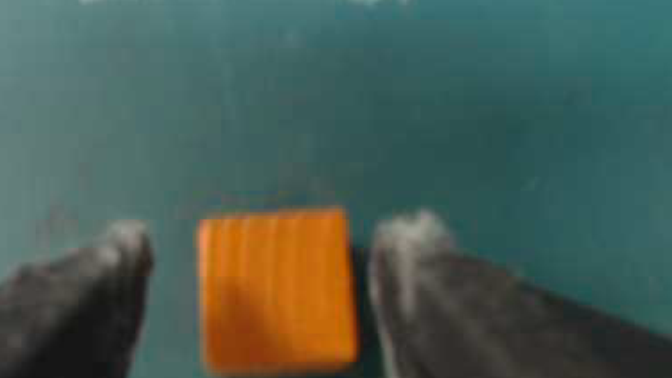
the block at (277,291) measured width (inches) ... 1.0
